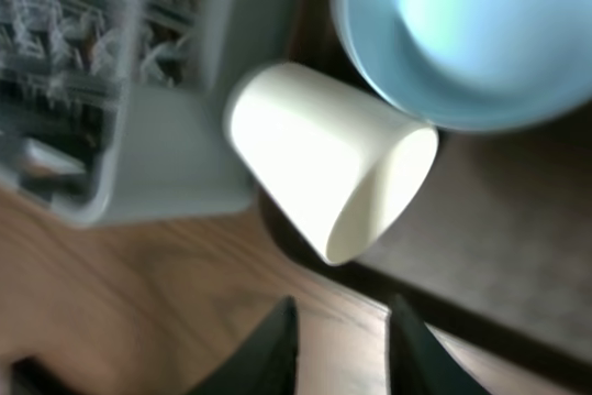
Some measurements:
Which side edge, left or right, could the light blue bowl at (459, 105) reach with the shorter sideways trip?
right
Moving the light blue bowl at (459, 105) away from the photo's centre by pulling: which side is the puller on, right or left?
right
